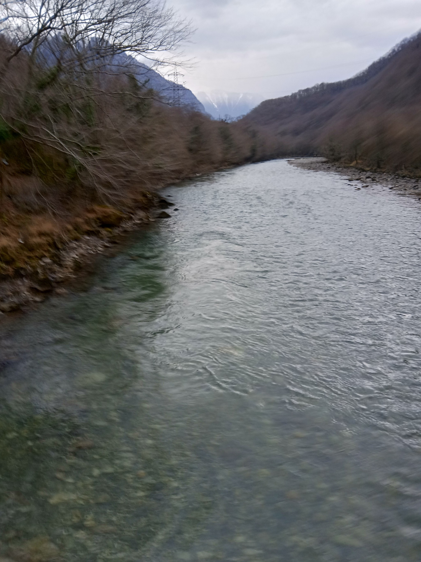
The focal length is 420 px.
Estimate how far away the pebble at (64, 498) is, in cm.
402.0
